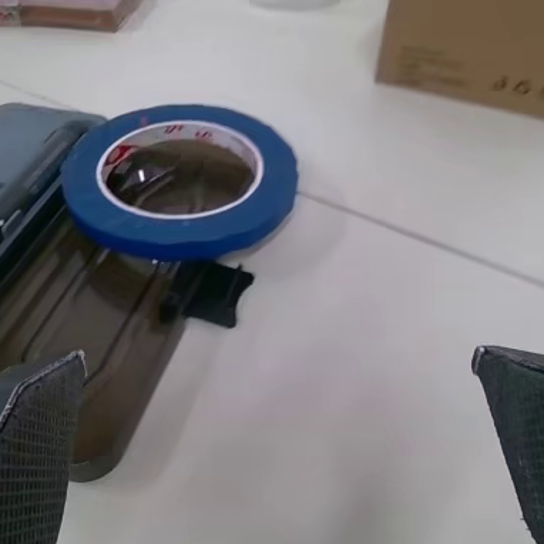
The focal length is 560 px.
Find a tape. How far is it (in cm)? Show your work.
Position in the image: (126, 228)
Opposite edges: (63, 182), (296, 182)
Size in the image = 296 - 63 = 233 px
Real size ≈ 10.9 cm
Distance from the camera = focal length * real size / size in the image = 560 * 10.9 / 233 = 26.2 cm
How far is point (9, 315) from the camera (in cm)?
24.0
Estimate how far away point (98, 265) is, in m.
0.256
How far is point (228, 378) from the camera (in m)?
0.219
